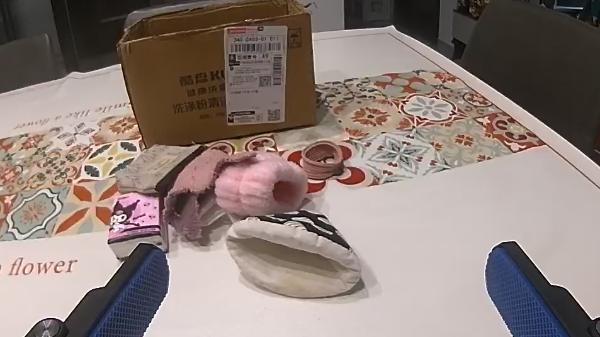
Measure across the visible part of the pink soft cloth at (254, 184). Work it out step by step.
Real size ≈ 8.6 cm
Opposite edges: (214, 190), (307, 177)
Size in pixels = √((307 − 214)² + (190 − 177)²) = 94 px
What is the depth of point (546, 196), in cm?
36.4
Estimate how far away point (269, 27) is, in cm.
43.0
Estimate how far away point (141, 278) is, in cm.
8.9
